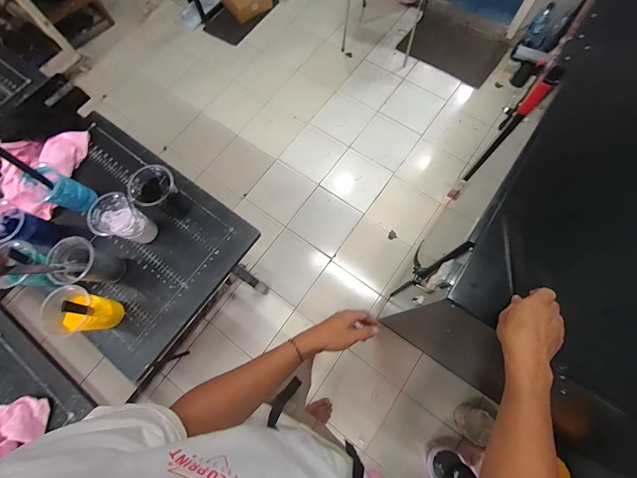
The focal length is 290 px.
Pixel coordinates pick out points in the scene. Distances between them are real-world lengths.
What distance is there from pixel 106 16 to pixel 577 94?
2.48 metres

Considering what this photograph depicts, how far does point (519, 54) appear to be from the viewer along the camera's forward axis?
5.147 ft

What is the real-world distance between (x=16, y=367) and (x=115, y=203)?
392 millimetres

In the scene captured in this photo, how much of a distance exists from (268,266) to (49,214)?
87.3cm

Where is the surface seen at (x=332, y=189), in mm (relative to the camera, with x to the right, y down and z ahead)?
(74, -264, 1567)

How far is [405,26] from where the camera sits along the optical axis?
1795 millimetres

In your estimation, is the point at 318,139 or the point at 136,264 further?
the point at 318,139

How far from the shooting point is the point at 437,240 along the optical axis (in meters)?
1.34

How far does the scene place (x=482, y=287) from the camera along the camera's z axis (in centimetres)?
50.6

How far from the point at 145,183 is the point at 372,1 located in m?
1.95

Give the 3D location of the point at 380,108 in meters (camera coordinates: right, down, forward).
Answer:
(0.359, -0.755, 1.690)

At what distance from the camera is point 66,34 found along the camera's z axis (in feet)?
5.49

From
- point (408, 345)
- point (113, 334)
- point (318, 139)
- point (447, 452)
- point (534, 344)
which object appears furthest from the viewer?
point (318, 139)

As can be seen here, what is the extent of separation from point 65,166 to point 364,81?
1562 mm

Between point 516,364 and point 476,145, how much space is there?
1509 mm

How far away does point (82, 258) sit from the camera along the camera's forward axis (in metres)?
0.59

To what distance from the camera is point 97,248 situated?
0.65 m

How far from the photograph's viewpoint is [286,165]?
5.378 ft

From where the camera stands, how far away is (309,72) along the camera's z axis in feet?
5.81

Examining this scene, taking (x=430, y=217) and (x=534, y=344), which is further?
(x=430, y=217)

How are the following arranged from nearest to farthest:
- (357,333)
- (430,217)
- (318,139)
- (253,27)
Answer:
(357,333), (430,217), (318,139), (253,27)

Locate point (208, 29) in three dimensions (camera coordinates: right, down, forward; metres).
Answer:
(-0.685, -1.302, 1.806)

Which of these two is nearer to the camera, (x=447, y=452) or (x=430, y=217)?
(x=447, y=452)
